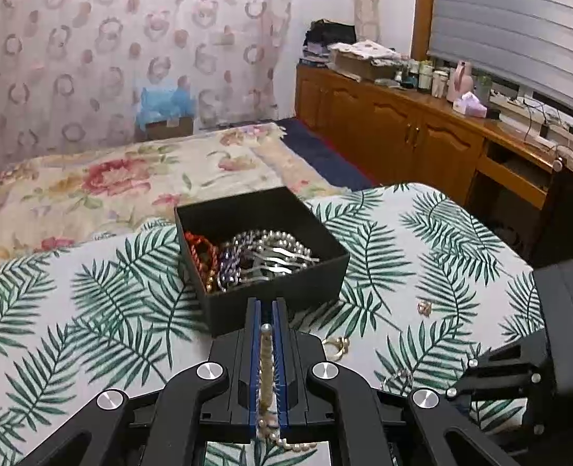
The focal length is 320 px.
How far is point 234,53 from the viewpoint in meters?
1.896

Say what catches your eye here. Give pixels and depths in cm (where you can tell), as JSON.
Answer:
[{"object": "black open box", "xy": [261, 259], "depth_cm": 31.1}, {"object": "pearl necklace", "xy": [265, 368]}]

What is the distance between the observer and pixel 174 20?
1.611 m

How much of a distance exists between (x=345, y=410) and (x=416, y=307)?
0.267 metres

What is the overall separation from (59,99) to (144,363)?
201.7 centimetres

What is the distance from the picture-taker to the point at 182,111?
1868 mm

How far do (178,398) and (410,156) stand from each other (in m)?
1.665

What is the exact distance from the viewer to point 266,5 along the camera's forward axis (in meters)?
1.782

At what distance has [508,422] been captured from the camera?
0.637 ft

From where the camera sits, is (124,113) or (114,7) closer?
(114,7)

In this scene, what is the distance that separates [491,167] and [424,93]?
28.49 inches

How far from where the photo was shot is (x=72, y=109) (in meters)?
1.570

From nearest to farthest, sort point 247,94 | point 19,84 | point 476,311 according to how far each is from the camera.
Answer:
point 476,311, point 19,84, point 247,94

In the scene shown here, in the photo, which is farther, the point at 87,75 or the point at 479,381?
the point at 87,75

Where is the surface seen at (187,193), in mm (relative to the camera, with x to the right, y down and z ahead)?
(-318, -128, 999)

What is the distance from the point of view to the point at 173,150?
1254mm

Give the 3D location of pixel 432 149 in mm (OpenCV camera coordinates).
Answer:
(707, -393, 1398)

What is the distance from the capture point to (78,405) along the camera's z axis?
186 mm
